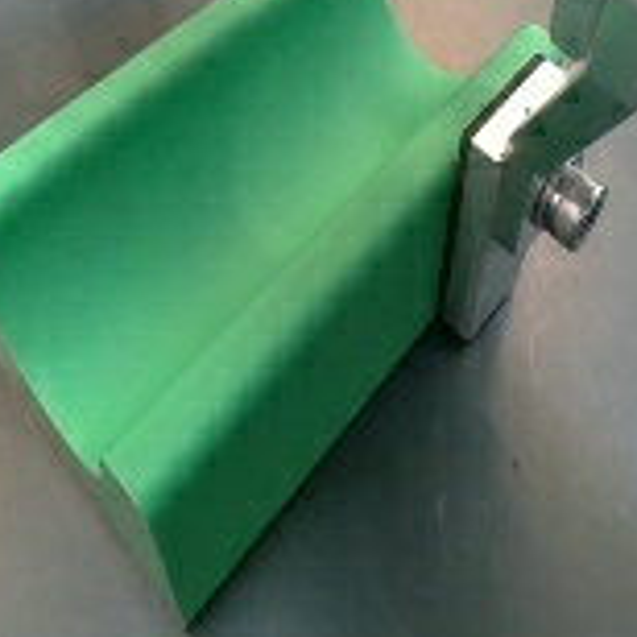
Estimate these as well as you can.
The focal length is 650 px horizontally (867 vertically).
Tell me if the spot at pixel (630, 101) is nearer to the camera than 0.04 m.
no
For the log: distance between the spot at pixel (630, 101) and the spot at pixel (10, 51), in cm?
Around 16.0 cm.
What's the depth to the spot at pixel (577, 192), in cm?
Roughly 11.7 cm from the viewpoint.
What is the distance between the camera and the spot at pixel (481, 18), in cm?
The spot at pixel (481, 18) sits about 18.6 cm away.
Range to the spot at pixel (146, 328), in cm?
12.5 cm from the camera.
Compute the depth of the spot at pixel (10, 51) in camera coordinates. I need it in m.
Roughly 0.180 m.
